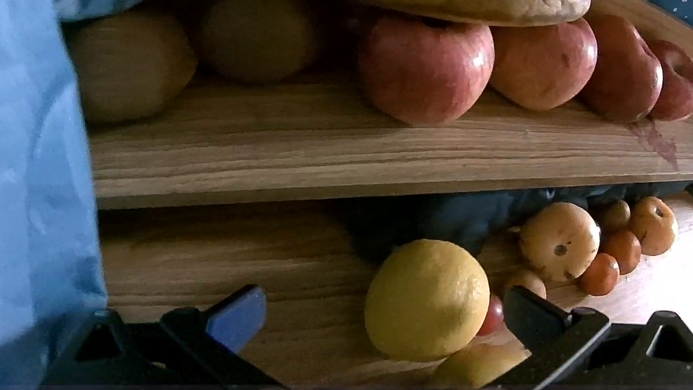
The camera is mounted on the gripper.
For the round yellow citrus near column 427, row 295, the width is 5.4 centimeters.
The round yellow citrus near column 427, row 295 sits 15.3 centimeters from the camera.
